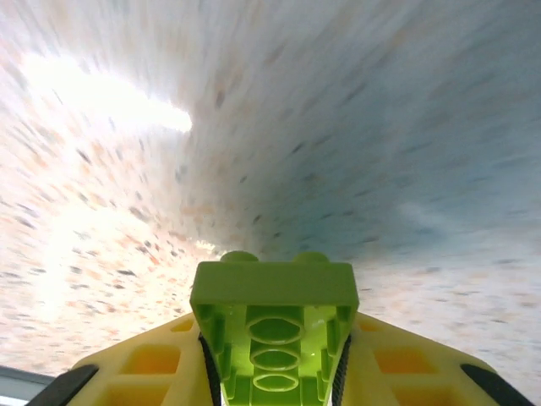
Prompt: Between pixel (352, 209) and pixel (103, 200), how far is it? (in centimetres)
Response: They're about 7.1 cm apart.

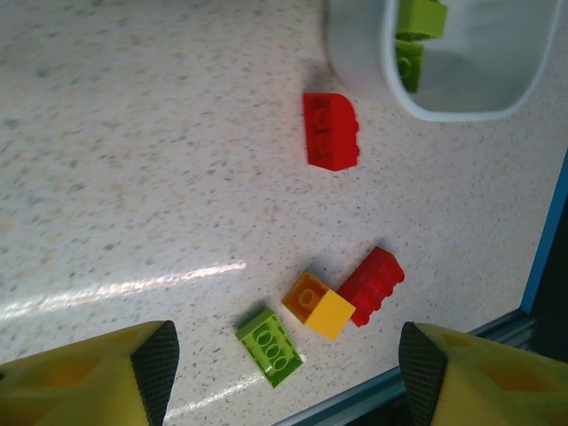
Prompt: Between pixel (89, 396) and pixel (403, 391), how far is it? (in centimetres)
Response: They're about 41.6 cm apart.

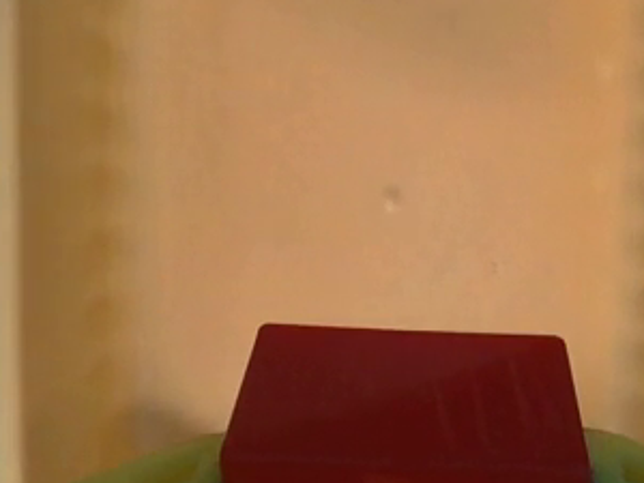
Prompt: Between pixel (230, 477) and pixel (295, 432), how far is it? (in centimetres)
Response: They're about 0.6 cm apart.

